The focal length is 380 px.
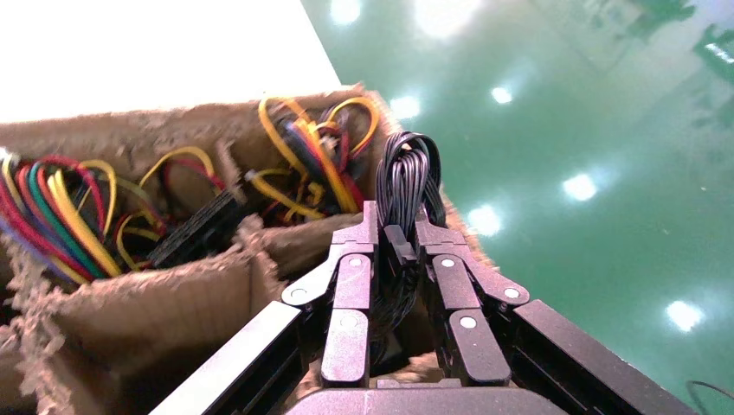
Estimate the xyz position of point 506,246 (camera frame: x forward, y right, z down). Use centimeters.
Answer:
(157.7, 57.3, 14.7)

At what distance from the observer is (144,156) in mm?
205

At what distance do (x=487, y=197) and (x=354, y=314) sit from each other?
1.685 metres

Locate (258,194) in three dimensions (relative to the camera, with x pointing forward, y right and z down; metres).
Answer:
(0.226, -0.067, -0.010)

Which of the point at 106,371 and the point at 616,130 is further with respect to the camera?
the point at 616,130

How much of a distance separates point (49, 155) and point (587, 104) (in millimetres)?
2705

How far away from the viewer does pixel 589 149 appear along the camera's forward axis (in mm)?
2101

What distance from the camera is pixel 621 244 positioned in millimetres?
1786

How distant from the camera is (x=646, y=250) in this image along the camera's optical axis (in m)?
1.814

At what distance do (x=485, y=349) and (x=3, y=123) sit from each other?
21.8 centimetres

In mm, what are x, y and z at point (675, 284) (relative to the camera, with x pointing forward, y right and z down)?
(1756, 1437, 340)

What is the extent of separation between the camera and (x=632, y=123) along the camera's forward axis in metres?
2.379

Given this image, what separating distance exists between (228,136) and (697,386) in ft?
6.623

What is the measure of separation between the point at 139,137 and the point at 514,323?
20.1cm

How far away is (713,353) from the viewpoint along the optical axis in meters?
1.606

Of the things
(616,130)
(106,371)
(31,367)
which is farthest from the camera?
(616,130)

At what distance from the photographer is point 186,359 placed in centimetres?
22.9

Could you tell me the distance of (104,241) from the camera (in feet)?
0.615

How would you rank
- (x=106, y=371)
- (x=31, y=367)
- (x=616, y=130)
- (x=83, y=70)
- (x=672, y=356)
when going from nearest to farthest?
(x=31, y=367) → (x=106, y=371) → (x=83, y=70) → (x=672, y=356) → (x=616, y=130)

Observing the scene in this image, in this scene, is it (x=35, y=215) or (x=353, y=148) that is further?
(x=353, y=148)

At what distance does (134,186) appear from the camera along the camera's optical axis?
20.9cm

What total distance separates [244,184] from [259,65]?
1.494ft

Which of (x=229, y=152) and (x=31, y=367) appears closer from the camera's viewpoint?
(x=31, y=367)
